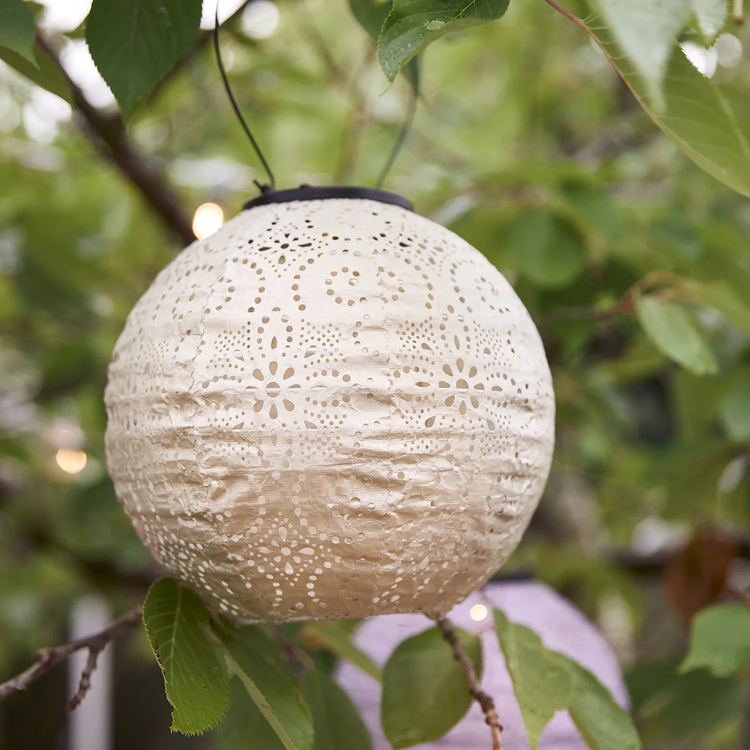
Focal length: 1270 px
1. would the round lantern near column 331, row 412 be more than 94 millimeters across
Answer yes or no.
yes
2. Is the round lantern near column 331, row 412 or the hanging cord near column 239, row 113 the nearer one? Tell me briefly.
The round lantern is closer to the camera.
